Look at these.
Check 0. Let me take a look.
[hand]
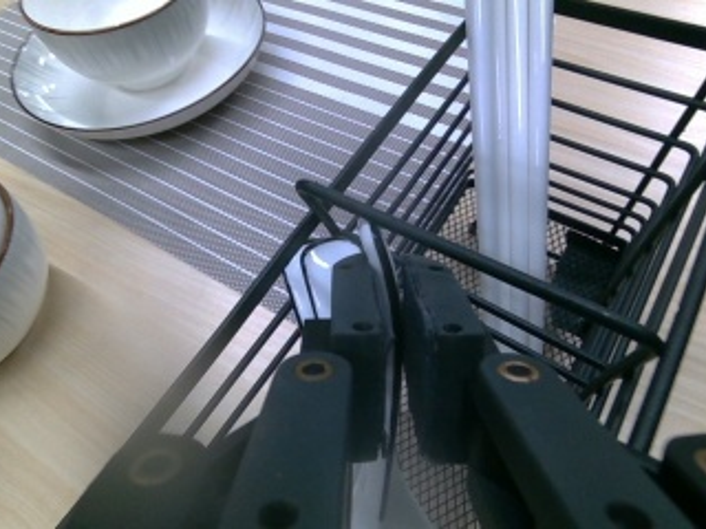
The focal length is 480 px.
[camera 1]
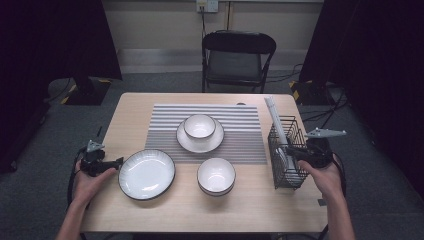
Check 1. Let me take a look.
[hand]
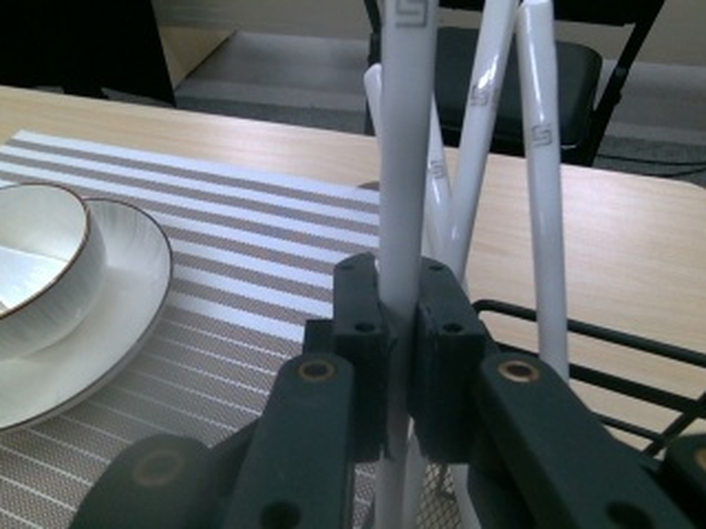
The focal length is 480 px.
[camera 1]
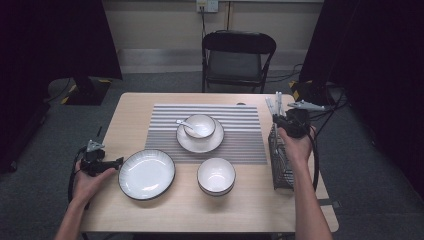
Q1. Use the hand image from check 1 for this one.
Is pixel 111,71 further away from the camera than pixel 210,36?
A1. no

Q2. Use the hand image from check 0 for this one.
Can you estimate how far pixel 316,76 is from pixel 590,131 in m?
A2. about 0.189 metres

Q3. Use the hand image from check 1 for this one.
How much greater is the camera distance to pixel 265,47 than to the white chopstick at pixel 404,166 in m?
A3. about 1.974 metres

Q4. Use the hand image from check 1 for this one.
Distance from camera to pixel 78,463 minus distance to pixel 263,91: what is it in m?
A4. about -1.555 metres

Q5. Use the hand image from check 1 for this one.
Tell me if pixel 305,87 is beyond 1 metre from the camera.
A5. yes

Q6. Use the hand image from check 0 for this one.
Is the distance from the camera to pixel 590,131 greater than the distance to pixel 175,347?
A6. yes

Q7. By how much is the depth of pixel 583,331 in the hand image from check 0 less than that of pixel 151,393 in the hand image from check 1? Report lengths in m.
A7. 0.054 metres

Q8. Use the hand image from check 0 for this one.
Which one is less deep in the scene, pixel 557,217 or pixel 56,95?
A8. pixel 557,217

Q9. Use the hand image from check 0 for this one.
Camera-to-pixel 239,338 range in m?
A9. about 0.245 metres

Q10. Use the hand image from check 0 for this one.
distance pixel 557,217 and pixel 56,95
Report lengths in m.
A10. about 0.349 metres

